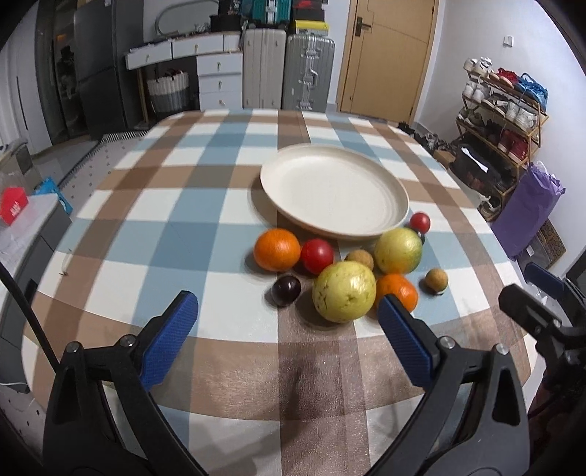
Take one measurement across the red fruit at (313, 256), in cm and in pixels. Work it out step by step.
True span ≈ 2.9 cm
Opposite edges: (303, 265), (329, 244)
Span in the image = √((329 - 303)² + (265 - 244)²) = 33 px
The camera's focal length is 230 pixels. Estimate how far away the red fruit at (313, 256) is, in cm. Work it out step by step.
Distance = focal length · true span / span in the image = 230 · 2.9 / 33 = 20.2 cm
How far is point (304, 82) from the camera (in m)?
1.413
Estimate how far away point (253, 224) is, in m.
0.250
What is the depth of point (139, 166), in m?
0.324
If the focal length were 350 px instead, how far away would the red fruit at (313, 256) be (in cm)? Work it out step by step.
Distance = focal length · true span / span in the image = 350 · 2.9 / 33 = 30.8 cm
